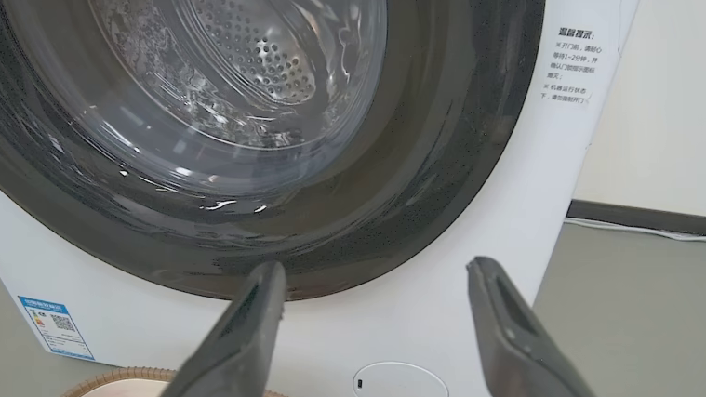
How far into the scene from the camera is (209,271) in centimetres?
43.5

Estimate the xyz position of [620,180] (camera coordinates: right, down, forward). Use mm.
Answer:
(464, -30, 773)

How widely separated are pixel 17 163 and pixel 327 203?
28.3cm

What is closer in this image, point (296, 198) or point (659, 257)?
point (296, 198)

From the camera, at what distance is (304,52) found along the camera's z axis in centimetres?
37.0

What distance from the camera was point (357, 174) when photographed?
0.360 metres

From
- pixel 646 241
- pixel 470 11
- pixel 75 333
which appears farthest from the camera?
pixel 646 241

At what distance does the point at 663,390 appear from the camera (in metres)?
0.599

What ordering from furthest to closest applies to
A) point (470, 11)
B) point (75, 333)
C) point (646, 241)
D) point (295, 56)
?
1. point (646, 241)
2. point (75, 333)
3. point (295, 56)
4. point (470, 11)

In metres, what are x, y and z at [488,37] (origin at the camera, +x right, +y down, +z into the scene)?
(0.083, -0.098, 0.275)

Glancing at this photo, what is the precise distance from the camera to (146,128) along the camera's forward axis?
41.8cm

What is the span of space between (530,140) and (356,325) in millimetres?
264

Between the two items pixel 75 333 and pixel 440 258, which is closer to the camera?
pixel 440 258

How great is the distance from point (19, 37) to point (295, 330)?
36.8cm

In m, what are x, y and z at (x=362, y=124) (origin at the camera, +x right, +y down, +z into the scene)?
(0.007, -0.056, 0.346)

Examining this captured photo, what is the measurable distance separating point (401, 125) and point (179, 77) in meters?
0.207

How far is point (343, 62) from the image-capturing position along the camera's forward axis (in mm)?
354

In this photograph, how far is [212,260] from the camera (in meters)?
0.428

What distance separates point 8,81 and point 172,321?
0.983 feet

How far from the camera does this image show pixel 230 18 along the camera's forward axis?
368 millimetres

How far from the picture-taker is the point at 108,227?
43.4 centimetres

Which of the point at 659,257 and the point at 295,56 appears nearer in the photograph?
the point at 295,56
